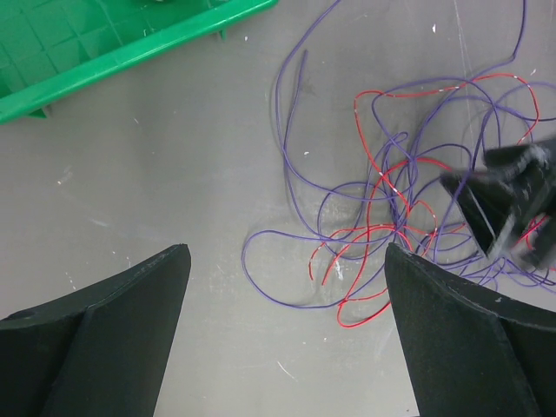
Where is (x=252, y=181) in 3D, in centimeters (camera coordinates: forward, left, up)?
(29.9, 2.6, 2.4)

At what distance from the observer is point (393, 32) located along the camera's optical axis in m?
0.296

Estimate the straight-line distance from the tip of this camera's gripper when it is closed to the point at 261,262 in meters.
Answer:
0.169

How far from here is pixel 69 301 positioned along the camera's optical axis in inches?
3.34

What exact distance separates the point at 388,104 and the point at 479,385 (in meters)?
0.273

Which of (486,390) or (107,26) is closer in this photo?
(486,390)

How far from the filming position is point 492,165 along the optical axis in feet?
0.891

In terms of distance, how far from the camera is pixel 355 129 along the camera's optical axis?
1.003 feet

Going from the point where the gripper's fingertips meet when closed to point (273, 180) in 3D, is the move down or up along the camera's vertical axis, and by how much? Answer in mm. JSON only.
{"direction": "up", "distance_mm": 45}

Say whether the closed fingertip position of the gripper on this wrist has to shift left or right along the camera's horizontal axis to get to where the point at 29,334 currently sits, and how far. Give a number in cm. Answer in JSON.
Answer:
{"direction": "left", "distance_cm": 4.5}

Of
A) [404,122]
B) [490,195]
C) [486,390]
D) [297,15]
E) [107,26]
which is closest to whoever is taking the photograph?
[486,390]

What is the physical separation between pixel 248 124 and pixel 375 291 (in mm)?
203

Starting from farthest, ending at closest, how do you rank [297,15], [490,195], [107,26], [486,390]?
[297,15] > [107,26] > [490,195] > [486,390]

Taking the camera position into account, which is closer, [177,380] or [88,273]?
[88,273]

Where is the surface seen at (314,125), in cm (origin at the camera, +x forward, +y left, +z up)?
(29.9, -2.8, 7.4)

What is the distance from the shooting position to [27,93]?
204 millimetres

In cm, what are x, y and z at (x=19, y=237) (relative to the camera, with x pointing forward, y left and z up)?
(27.5, 21.6, -2.3)

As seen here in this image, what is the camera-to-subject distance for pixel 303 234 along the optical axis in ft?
1.035

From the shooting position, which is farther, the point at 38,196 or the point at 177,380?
the point at 177,380

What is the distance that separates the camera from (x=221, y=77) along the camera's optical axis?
0.279 meters

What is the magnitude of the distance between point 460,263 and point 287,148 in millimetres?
218

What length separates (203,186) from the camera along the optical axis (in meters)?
0.293

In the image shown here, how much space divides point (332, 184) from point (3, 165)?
269 mm

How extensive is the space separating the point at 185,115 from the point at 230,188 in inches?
2.80

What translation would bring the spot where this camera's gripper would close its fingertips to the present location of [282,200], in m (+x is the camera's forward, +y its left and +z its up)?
(0.157, 0.001, 0.027)

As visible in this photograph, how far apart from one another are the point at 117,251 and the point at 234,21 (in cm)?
20.6

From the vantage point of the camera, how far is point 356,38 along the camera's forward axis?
0.957 feet
